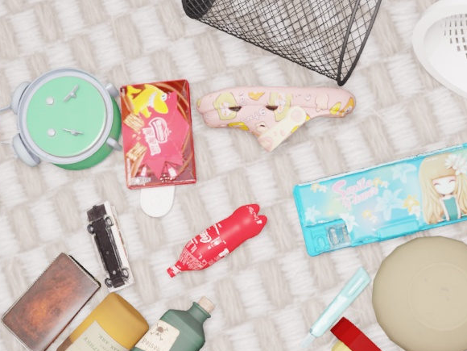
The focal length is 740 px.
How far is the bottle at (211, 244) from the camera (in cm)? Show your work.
Edges: (167, 272), (260, 209)
True size ≈ 14.1 cm
Size in pixels = √((260 - 167)² + (272 - 209)²) = 112 px
Distance from the camera = focal length × true size / size in pixels = 740 × 14.1 / 112 = 93.2 cm
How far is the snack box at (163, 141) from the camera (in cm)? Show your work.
Edges: (158, 81), (158, 187)
True size ≈ 13.4 cm
Size in pixels = 187 - 81 = 106 px
Distance from the camera = focal length × true size / size in pixels = 740 × 13.4 / 106 = 93.5 cm
